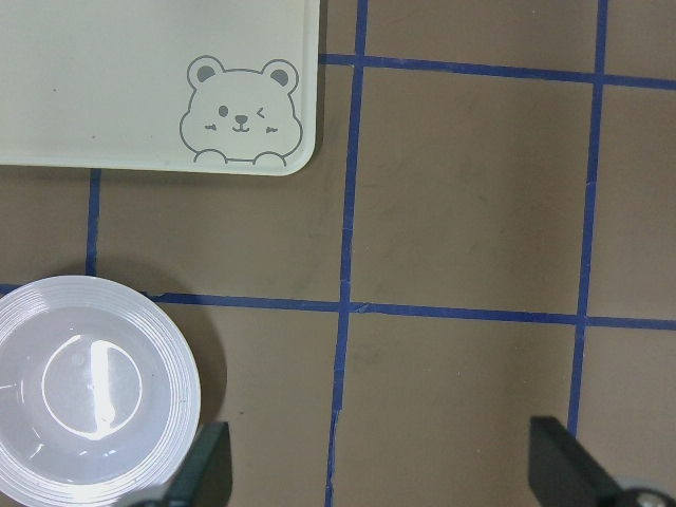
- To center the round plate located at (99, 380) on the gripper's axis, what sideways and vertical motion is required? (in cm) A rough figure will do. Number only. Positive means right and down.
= [-24, 10]
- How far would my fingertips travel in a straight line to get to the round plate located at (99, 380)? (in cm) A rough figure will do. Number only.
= 40
